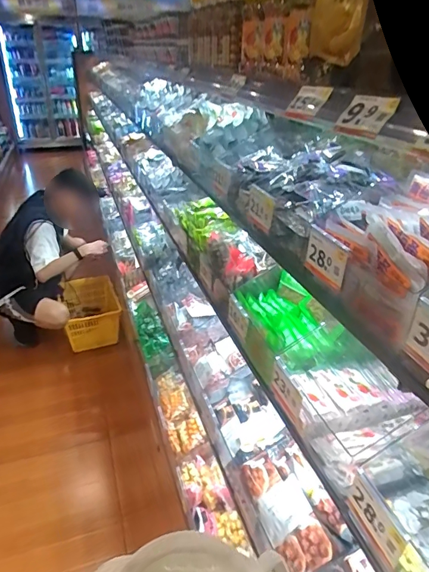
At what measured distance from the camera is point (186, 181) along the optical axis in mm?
2095

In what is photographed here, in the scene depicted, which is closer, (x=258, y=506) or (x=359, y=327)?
(x=359, y=327)

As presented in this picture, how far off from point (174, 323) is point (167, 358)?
300 mm

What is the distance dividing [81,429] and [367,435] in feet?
5.626

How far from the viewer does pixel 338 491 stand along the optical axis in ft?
1.891

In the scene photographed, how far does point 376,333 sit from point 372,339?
12 millimetres

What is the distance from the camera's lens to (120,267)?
9.427 feet

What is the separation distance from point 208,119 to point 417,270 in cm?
116.1

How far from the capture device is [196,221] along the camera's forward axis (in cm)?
132.1

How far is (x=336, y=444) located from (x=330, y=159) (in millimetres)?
532

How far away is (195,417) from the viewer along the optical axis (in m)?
1.295

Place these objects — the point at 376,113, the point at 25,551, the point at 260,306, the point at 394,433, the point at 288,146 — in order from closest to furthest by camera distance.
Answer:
the point at 376,113 → the point at 394,433 → the point at 260,306 → the point at 288,146 → the point at 25,551

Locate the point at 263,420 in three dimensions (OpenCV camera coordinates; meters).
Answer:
(0.115, 0.318, 1.000)

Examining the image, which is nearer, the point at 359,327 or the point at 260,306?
the point at 359,327

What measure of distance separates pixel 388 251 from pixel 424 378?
15.8cm

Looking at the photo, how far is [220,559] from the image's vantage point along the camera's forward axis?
30.1 centimetres

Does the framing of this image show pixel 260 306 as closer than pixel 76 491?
Yes

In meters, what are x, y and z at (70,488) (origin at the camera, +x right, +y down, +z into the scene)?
(-0.610, 0.854, 1.782)

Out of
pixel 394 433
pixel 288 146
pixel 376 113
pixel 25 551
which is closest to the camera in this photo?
pixel 376 113

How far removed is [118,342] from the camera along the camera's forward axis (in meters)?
2.864

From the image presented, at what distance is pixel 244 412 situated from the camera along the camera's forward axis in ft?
3.400

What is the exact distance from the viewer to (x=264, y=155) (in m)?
1.104

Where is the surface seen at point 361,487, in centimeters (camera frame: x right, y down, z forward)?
(18.2, 24.9, 52.3)
